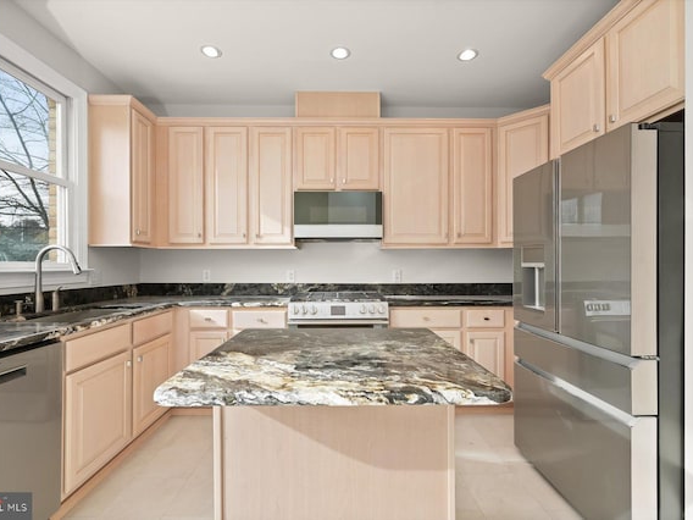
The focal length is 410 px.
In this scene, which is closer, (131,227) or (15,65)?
(15,65)

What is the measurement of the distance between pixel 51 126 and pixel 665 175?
355 centimetres

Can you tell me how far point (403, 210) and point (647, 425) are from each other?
2353 mm

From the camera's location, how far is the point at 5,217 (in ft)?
7.85

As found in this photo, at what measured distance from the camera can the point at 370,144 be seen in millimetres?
3599

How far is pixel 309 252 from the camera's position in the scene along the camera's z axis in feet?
12.9

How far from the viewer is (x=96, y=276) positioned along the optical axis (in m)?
3.18

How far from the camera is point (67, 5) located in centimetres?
238

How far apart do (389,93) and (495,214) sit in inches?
55.4

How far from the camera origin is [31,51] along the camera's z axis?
254 centimetres

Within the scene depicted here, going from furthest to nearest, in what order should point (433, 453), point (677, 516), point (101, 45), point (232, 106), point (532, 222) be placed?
point (232, 106)
point (101, 45)
point (532, 222)
point (677, 516)
point (433, 453)

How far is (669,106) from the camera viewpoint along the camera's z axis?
1.78 meters

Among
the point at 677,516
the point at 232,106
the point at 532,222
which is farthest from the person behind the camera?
the point at 232,106

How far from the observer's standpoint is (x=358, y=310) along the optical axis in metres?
3.25

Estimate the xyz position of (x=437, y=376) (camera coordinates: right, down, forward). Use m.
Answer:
(0.23, 0.29, 1.05)

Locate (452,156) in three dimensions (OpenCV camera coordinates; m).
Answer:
(0.92, -0.90, 3.61)

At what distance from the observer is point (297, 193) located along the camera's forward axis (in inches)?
138

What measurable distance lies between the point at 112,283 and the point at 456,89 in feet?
11.0

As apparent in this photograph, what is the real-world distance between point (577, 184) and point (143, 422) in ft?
9.69

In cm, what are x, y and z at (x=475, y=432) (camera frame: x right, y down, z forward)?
(93, 125, 301)

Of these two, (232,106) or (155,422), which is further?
(232,106)

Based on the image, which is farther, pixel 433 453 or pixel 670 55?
pixel 670 55

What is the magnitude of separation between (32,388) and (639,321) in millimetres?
2448
